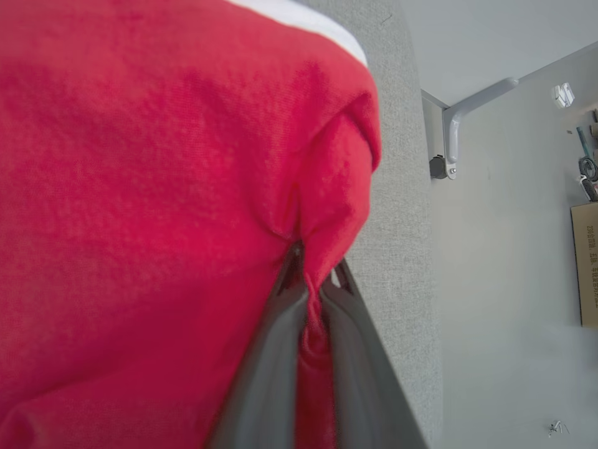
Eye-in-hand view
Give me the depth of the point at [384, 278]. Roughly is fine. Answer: 0.20 metres
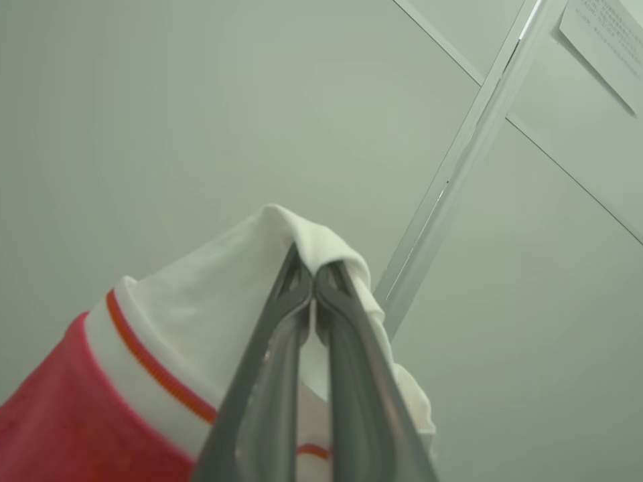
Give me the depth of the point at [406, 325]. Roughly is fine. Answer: 0.58 metres
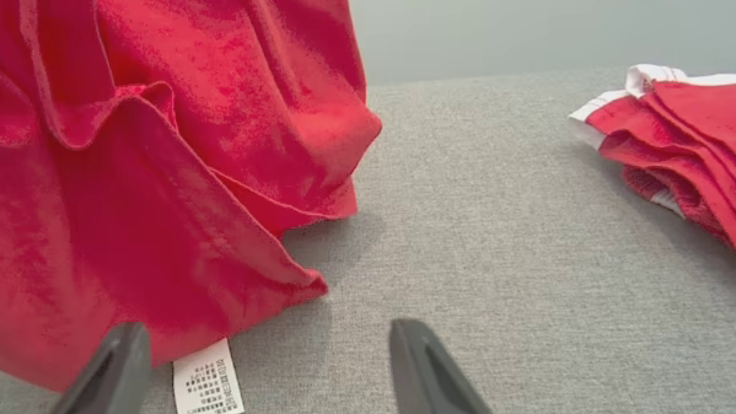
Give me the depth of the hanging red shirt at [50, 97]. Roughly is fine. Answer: 0.15 metres
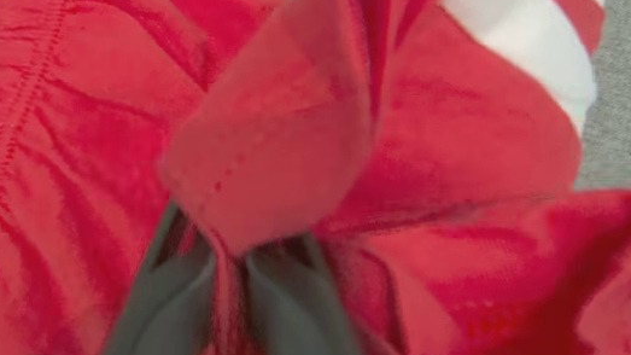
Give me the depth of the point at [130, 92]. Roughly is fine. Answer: 0.14 metres
